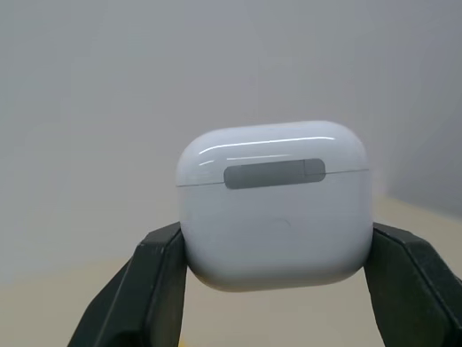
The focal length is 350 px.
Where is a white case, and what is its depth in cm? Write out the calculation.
Pixel: (275, 195)
Opposite edges: (180, 214), (371, 198)
Apparent span = sqrt((371 - 180)**2 + (214 - 198)**2) = 192 px
Real span ~ 4.8 cm
Depth = focal length * real span / apparent span = 350 * 4.8 / 192 = 8.8 cm
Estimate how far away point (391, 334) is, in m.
0.08
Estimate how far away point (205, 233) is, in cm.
8.5
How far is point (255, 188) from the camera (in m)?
0.09
